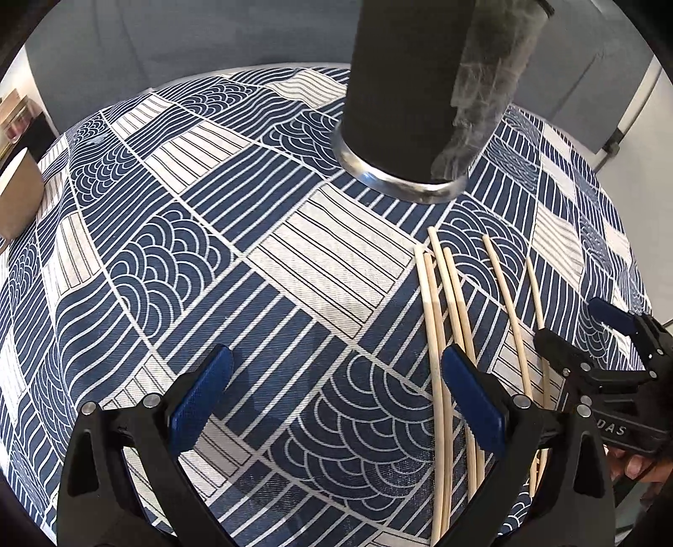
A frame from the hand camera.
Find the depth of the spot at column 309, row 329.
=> 4.9 inches
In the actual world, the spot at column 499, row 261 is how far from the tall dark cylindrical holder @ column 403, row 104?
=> 4.8 inches
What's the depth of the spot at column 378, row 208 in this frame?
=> 6.4 inches
